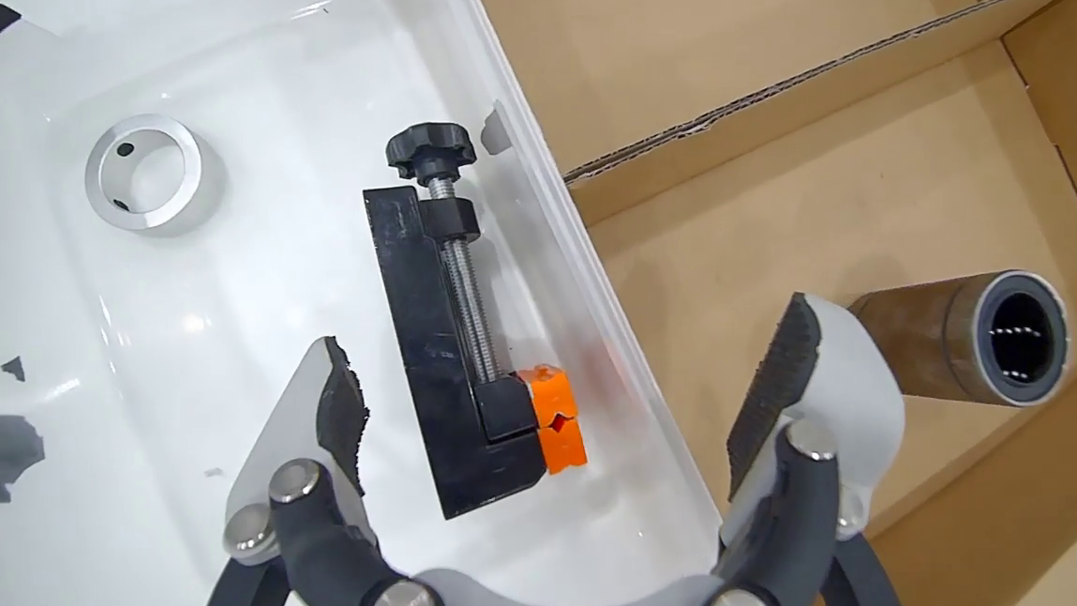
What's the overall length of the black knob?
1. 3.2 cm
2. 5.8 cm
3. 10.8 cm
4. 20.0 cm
1. 3.2 cm
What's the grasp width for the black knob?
1.9 cm
